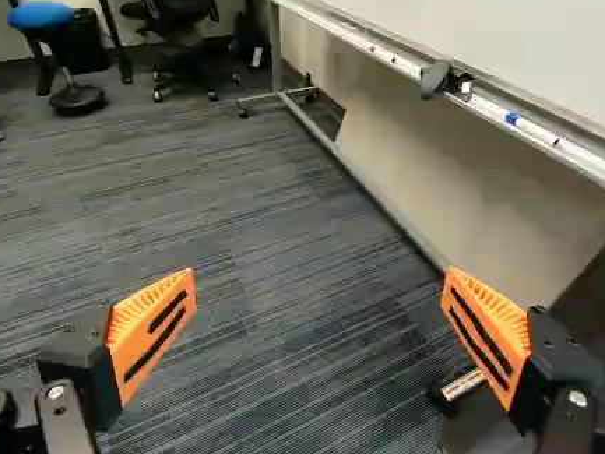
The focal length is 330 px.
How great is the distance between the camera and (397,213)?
137.1cm

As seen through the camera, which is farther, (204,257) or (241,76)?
(241,76)

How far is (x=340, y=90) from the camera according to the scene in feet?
6.48

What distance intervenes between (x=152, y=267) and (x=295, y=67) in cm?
192.6

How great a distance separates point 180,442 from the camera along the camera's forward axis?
89.1 cm

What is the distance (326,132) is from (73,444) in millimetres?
2020

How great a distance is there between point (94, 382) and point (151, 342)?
37mm

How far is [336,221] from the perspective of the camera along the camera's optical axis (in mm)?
1448

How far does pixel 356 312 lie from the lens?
1142mm

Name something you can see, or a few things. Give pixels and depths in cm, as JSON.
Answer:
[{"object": "blue stool", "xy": [41, 16], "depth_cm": 171.1}, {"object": "carpeted floor", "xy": [201, 203], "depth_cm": 153.5}]

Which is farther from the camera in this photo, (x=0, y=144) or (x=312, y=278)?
(x=0, y=144)

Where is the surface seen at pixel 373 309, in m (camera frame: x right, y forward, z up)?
(0.242, 1.150, -0.277)

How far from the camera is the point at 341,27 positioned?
1.21 m

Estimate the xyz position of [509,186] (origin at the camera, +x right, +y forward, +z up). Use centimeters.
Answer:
(60.0, 94.3, 11.9)

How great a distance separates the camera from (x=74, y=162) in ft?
5.79

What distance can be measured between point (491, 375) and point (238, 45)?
334.6 centimetres

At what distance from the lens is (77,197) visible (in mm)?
1562

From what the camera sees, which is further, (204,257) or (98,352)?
(204,257)
